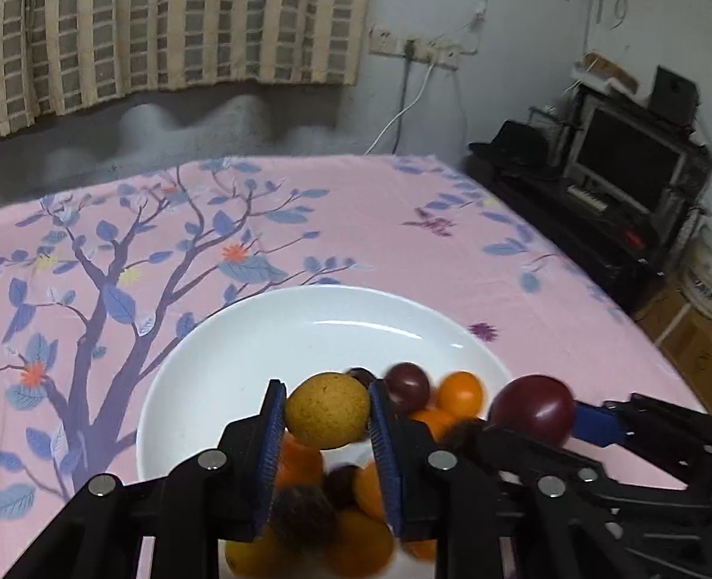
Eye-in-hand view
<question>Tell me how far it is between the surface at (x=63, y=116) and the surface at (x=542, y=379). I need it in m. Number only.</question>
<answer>1.032</answer>
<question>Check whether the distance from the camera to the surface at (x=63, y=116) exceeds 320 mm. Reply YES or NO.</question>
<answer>YES</answer>
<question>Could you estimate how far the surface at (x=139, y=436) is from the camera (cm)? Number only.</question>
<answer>16.7</answer>
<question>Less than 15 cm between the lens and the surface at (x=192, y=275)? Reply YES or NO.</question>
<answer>NO</answer>
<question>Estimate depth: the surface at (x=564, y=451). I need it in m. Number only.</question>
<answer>0.107</answer>
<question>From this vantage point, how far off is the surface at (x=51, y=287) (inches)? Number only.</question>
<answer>10.6</answer>
